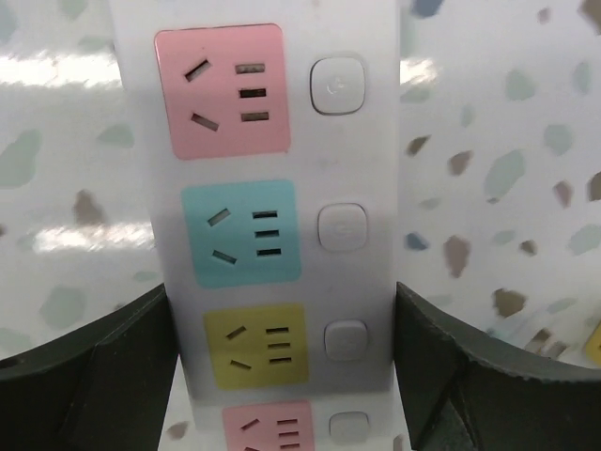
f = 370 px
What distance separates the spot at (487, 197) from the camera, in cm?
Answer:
It's about 15.7 centimeters away.
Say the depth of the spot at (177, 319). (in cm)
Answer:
Its depth is about 11.5 centimeters.
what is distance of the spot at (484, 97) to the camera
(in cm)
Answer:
Estimated at 14.3 centimeters.
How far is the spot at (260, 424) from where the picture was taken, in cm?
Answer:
Approximately 12.9 centimeters.
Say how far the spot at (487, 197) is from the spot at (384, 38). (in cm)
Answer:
Estimated: 9.3 centimeters.
